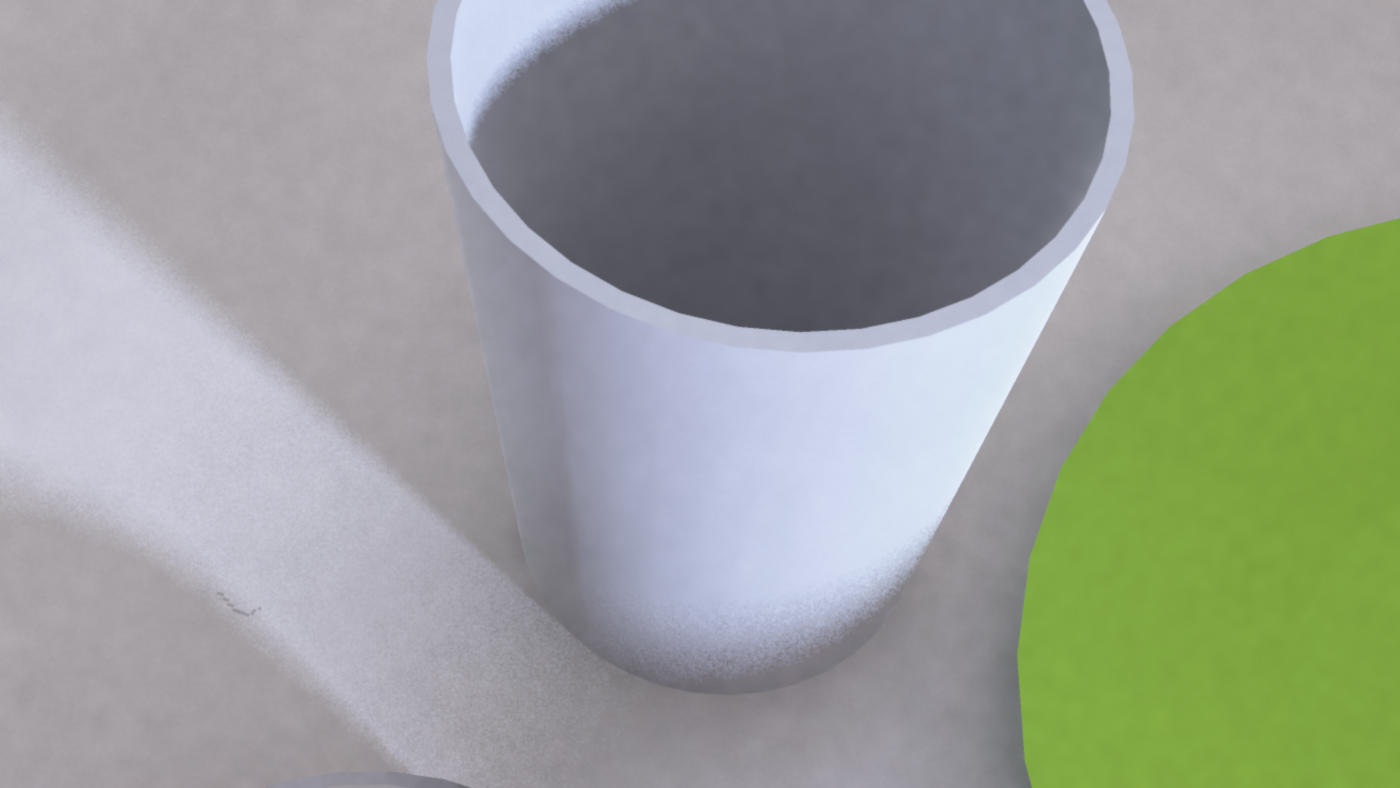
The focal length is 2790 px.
* **the cup at (769, 216) or the spot at (429, 5) in front:** cup at (769, 216)
* **the spot at (1283, 496) depth from viewpoint (millimetres):** 446
* **the spot at (411, 66) depth value (millimetres):** 497
* **closer to viewer the spot at (426, 481) vs the spot at (1015, 376):** spot at (1015, 376)
* **the spot at (342, 540) depth from viewpoint (millimetres):** 440
* **distance from camera to the spot at (591, 2) (millimetres):** 392
